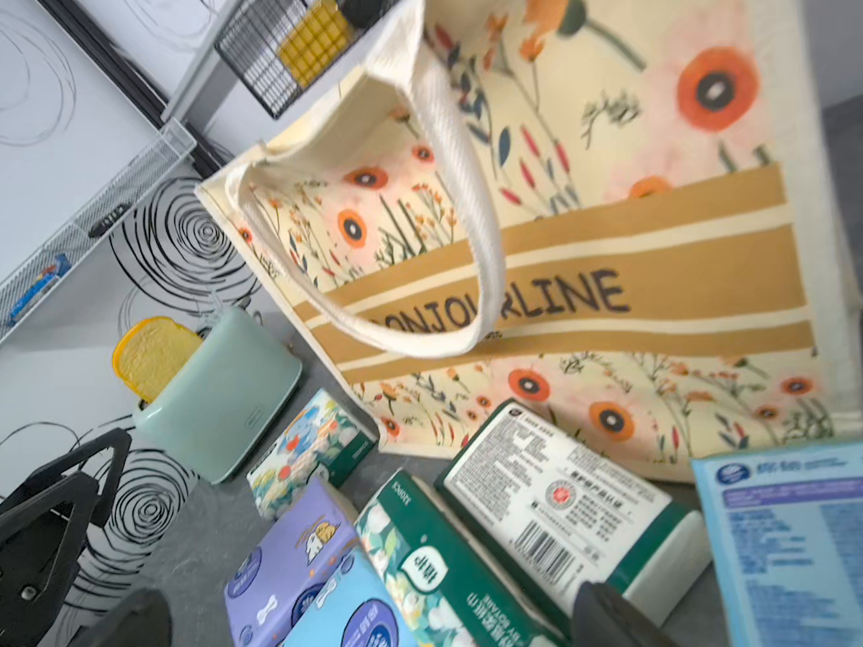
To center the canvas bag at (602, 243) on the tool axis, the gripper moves 11.6cm right and 4.0cm up.
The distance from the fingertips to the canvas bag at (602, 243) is 20.1cm.
